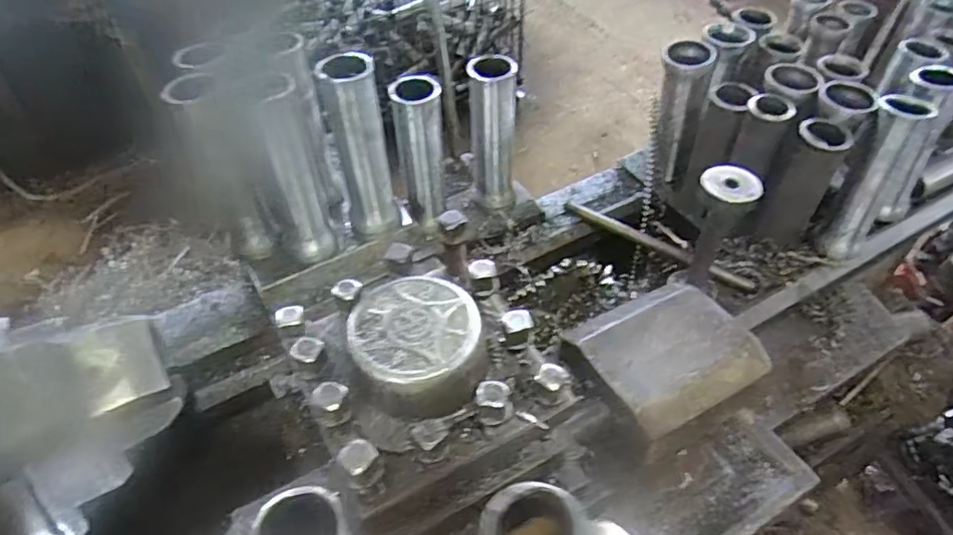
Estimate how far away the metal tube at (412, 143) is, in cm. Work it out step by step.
Opposite edges: (419, 74), (425, 231)
Real size ~ 17.5 cm
Size in pixels = sqrt((425 - 419)**2 + (231 - 74)**2) = 157 px
Focal length ~ 600 px
Distance = focal length * real size / size in pixels = 600 * 17.5 / 157 = 66.9 cm
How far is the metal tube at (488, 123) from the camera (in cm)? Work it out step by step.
Opposite edges: (491, 54), (491, 211)
Real size ~ 18.7 cm
Size in pixels = 211 - 54 = 157 px
Distance = focal length * real size / size in pixels = 600 * 18.7 / 157 = 71.5 cm
